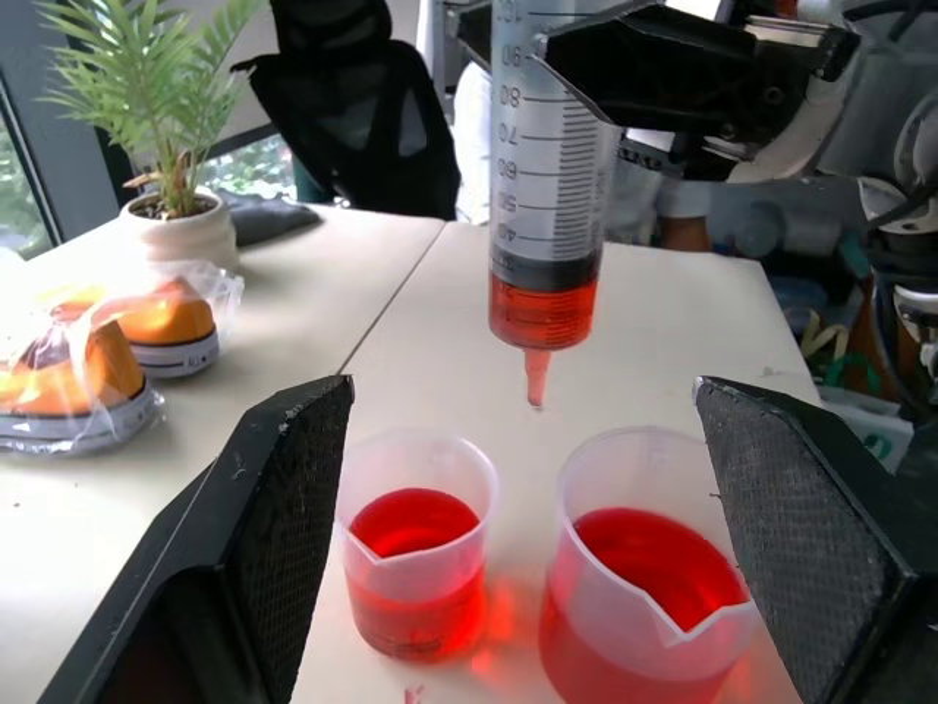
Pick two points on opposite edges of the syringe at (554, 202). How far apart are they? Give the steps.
Actual size: about 3.6 cm
Opposite edges: (492, 202), (606, 203)
Size in the image = sqrt((606 - 492)^2 + (203 - 202)^2) = 114 px
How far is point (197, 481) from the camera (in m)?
0.067
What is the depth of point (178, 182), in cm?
53.7
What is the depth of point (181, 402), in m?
0.426
